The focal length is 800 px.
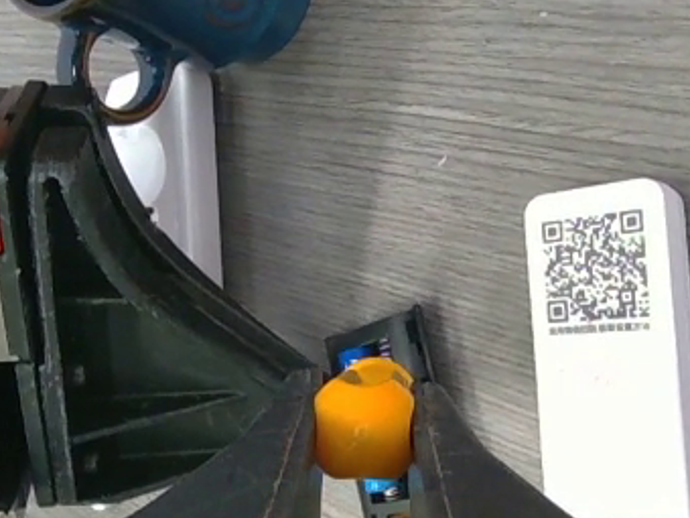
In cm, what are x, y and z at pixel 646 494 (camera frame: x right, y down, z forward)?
(6.9, 5.4, 17.6)

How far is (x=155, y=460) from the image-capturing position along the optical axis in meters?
0.219

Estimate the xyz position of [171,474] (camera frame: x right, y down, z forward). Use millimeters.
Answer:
(-48, 60, 219)

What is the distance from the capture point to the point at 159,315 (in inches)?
7.52

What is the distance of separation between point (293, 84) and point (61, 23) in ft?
0.256

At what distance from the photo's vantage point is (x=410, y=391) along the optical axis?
0.433 feet

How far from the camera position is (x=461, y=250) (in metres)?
0.232

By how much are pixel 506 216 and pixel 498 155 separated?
0.018 meters

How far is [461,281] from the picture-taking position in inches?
9.13

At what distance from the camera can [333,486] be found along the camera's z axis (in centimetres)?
25.7

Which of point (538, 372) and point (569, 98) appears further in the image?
point (569, 98)

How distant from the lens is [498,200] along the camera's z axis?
226mm

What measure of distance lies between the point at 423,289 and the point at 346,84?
73mm

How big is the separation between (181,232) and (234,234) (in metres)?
0.019

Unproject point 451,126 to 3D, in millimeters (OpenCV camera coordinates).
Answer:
(32, -39, 236)

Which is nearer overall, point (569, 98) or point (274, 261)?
point (569, 98)

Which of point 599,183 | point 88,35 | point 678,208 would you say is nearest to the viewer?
point 678,208

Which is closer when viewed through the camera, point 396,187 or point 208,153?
point 396,187

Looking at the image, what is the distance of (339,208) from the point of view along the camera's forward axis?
0.856 feet

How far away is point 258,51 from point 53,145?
4.17 inches

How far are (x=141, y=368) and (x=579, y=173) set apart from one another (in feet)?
0.411

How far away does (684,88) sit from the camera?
0.642ft

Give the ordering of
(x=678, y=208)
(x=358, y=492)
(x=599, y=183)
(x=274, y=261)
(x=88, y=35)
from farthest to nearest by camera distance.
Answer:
1. (x=274, y=261)
2. (x=358, y=492)
3. (x=88, y=35)
4. (x=599, y=183)
5. (x=678, y=208)
